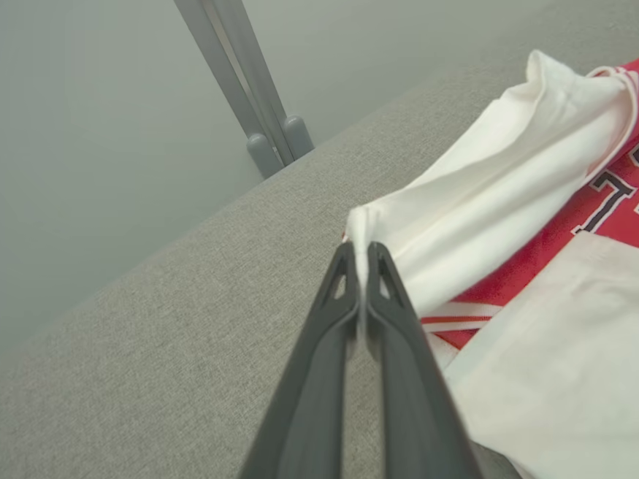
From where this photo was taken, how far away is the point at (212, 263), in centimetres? 28.8cm
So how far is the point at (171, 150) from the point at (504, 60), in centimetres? 47.2cm
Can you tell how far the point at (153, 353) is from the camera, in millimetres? 247mm
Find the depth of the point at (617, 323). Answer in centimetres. 15.8cm
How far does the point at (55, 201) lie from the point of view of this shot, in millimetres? 514mm
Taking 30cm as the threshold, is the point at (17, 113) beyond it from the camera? yep
